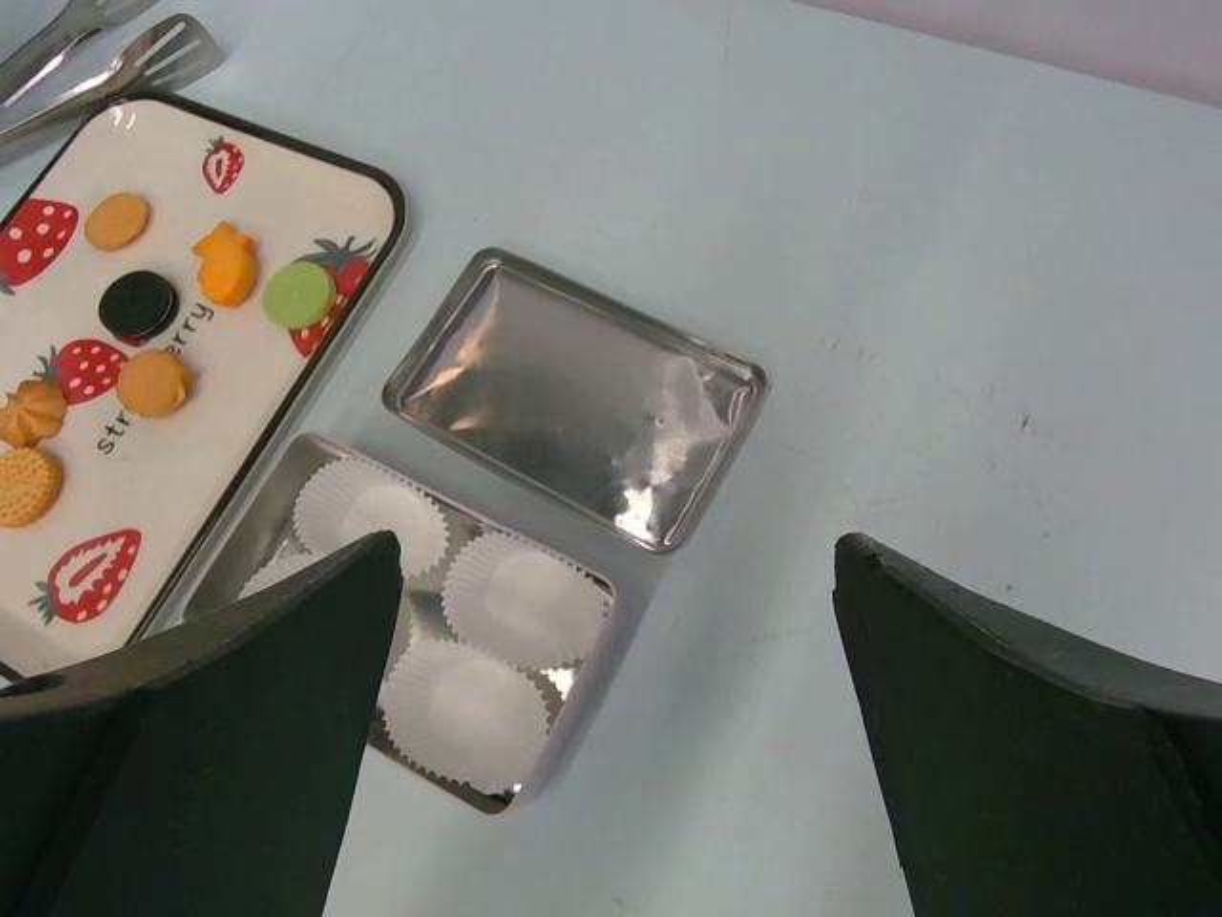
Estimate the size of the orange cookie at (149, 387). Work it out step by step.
Physical span ≈ 3.9 cm
Endpoints: (130, 408), (178, 359)
Span in the image = √((178 - 130)² + (408 - 359)²) = 69 px
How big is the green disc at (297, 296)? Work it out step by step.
Physical span ≈ 4.4 cm
Endpoints: (273, 321), (324, 270)
Span in the image = √((324 - 273)² + (321 - 270)²) = 72 px
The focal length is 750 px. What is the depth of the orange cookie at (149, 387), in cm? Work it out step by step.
Distance = focal length · physical span / span in the image = 750 · 3.9 / 69 = 42.4 cm
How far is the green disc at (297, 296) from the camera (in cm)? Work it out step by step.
Distance = focal length · physical span / span in the image = 750 · 4.4 / 72 = 45.8 cm
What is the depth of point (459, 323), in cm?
44.4
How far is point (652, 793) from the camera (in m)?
0.353
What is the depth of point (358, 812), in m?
0.364
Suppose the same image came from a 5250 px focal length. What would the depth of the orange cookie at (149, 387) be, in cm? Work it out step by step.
Distance = focal length · physical span / span in the image = 5250 · 3.9 / 69 = 296.7 cm
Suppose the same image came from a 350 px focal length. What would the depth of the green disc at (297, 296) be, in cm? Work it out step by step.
Distance = focal length · physical span / span in the image = 350 · 4.4 / 72 = 21.4 cm
